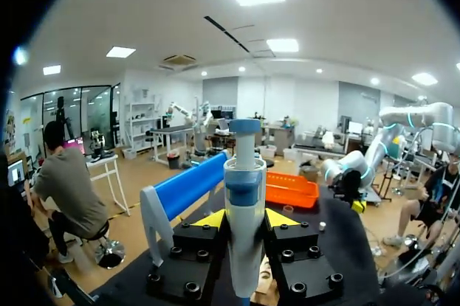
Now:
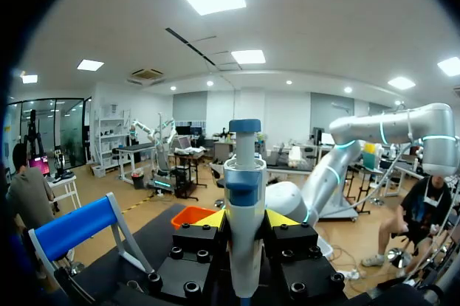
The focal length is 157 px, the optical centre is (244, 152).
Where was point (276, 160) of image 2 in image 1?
[312, 143]
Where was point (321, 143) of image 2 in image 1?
[348, 131]
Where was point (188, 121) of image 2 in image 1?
[219, 105]
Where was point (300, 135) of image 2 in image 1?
[329, 122]
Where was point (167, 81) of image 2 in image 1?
[200, 66]
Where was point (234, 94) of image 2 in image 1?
[265, 80]
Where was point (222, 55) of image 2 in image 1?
[257, 43]
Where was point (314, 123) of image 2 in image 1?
[342, 111]
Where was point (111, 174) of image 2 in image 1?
[143, 156]
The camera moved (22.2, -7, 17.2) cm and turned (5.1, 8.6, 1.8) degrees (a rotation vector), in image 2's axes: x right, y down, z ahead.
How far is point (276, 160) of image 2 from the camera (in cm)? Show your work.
Match in image 1: (312, 143)
Lens distortion: too large to triangulate
Depth ≈ 203.9 cm
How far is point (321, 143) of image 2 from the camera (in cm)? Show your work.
Match in image 1: (348, 131)
Lens distortion: too large to triangulate
Depth ≈ 468.5 cm
